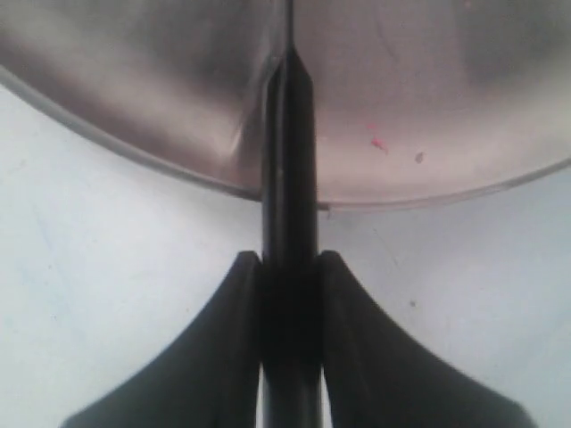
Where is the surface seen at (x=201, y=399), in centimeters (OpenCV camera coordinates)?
(-1.2, 2.9, 6.2)

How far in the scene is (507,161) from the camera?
14.6cm

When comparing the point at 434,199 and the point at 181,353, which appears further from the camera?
the point at 434,199

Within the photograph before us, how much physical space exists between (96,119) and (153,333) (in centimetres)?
8.0

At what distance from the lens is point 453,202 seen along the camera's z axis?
0.153 m

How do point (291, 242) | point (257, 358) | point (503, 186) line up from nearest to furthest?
1. point (257, 358)
2. point (291, 242)
3. point (503, 186)

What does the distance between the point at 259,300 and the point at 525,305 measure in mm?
125

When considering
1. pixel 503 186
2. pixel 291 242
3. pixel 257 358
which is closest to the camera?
pixel 257 358

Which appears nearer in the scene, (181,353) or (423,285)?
(181,353)

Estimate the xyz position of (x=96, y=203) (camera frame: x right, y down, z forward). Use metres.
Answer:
(-0.061, 0.003, 0.143)

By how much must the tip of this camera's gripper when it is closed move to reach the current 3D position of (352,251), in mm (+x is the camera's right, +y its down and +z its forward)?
(23, -13, 37)

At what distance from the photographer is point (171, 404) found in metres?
0.061

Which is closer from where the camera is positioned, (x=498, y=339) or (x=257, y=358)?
(x=257, y=358)

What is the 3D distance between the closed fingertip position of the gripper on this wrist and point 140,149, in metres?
0.065

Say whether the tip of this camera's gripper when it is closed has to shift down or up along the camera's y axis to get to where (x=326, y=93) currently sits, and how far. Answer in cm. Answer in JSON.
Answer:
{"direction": "up", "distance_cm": 6.4}

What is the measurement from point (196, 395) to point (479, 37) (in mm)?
124

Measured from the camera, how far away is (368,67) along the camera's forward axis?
0.433 ft

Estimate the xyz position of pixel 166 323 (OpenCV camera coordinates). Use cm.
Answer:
(-4.3, 4.7, 16.1)

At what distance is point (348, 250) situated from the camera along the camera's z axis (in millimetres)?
157

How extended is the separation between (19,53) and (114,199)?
0.160 ft

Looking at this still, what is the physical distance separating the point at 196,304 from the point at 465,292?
0.100 m

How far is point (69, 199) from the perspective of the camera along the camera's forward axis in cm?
14.2

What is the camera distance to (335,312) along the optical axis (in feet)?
0.281

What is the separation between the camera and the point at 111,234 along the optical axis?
14.7cm

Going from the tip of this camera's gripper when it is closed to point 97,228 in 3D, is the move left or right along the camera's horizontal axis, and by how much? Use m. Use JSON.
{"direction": "left", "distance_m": 0.063}

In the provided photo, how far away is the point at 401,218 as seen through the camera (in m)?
0.154

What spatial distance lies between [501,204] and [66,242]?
0.149 meters
